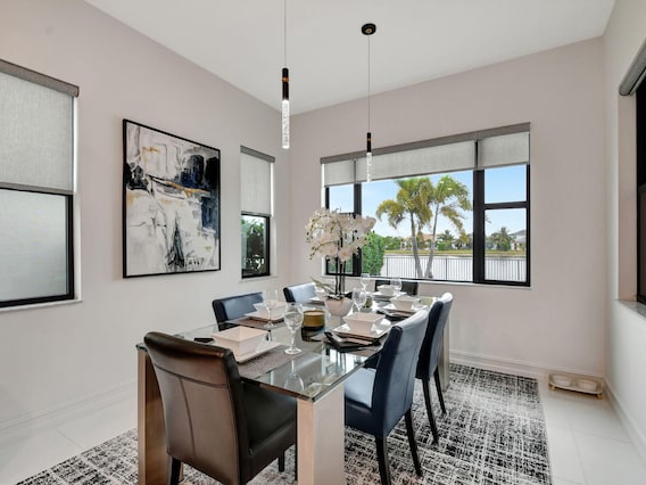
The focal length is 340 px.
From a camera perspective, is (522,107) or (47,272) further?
(522,107)

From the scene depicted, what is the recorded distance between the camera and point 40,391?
223cm

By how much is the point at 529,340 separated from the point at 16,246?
13.7 ft

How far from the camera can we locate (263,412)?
147 cm

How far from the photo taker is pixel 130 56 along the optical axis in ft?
9.14

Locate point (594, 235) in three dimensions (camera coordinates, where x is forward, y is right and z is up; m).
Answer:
(2.96, 2.37, 0.07)

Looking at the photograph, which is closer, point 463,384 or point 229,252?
point 463,384

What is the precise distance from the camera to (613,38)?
262 cm

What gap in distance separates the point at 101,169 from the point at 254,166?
1835mm

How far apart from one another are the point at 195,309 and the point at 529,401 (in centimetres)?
306

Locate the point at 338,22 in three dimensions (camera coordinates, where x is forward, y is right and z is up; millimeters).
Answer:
(2740, 124, 1789)

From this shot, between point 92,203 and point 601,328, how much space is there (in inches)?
169

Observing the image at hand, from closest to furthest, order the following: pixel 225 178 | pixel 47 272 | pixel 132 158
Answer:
pixel 47 272 → pixel 132 158 → pixel 225 178

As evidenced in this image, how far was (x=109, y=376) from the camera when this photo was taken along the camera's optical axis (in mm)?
2626

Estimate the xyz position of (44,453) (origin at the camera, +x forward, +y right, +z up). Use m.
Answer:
(2.00, -1.66, -1.26)

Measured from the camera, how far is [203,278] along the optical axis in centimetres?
344

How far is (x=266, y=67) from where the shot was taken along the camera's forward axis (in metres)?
3.46

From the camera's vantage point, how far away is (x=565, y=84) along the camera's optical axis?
3.07 metres

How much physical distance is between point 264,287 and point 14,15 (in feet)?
10.5

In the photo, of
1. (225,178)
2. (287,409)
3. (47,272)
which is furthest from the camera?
(225,178)

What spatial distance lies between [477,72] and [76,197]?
12.5 ft

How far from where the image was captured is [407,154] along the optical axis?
388cm
